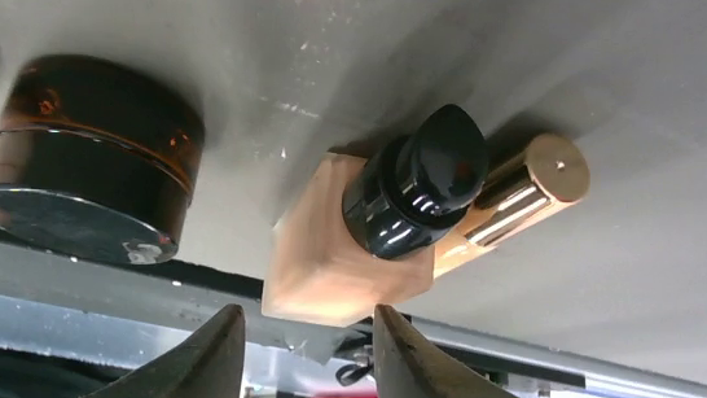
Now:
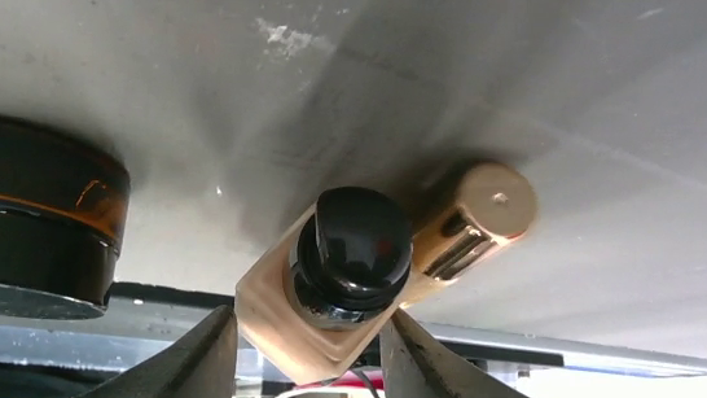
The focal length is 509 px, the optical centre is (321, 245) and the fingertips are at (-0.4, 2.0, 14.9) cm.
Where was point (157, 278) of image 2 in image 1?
[202, 255]
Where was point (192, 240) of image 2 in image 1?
[245, 211]
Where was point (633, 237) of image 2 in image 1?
[670, 230]
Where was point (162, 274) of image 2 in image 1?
[208, 251]
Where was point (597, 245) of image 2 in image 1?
[634, 237]
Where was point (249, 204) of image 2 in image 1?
[308, 170]
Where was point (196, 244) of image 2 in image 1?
[248, 216]
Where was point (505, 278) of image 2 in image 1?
[536, 272]
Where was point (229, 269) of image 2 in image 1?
[273, 248]
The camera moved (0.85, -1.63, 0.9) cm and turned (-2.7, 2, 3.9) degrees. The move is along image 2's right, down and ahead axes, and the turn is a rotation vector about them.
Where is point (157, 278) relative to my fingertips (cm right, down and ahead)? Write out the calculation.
In image 1: (202, 255)
Lens distortion: small
Without the rotation = (202, 255) rotated by (2.7, -2, -3.9) degrees = (183, 240)
Parallax in y = 240 - 278 = -38 px
Pixels from centre = 240 - 245 = -5 px
Depth = (focal length * move down - pixels from centre * move ahead) / parallax = (509 * (-1.63) - (-5) * 0.9) / (-38) = (-829.67 - (-4.5)) / (-38) = -825.17 / (-38) = 21.7 cm
Right of the camera = (x - centre x) * depth / focal length = (157 - 321) * 21.7 / 509 = -7.0 cm
Down from the camera = (y - centre y) * depth / focal length = (278 - 245) * 21.7 / 509 = 1.4 cm
From the fingertips = (right, down, depth) - fingertips = (-7.0, 1.4, 21.7) - (-0.4, 2.0, 14.9) = (-6.6, -0.6, 6.8) cm
Would closing now pinch that exact spot? no
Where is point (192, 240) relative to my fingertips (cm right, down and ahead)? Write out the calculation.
In image 1: (245, 211)
Lens distortion: small
Without the rotation = (245, 211) rotated by (2.7, -2, -3.9) degrees = (223, 192)
Parallax in y = 192 - 240 = -48 px
Pixels from centre = 192 - 245 = -53 px
Depth = (focal length * move down - pixels from centre * move ahead) / parallax = (509 * (-1.63) - (-53) * 0.9) / (-48) = (-829.67 - (-47.7)) / (-48) = -781.97 / (-48) = 16.3 cm
Right of the camera = (x - centre x) * depth / focal length = (192 - 321) * 16.3 / 509 = -4.1 cm
Down from the camera = (y - centre y) * depth / focal length = (240 - 245) * 16.3 / 509 = -0.2 cm
From the fingertips = (right, down, depth) - fingertips = (-4.1, -0.2, 16.3) - (-0.4, 2.0, 14.9) = (-3.7, -2.2, 1.4) cm
Would closing now pinch that exact spot? no
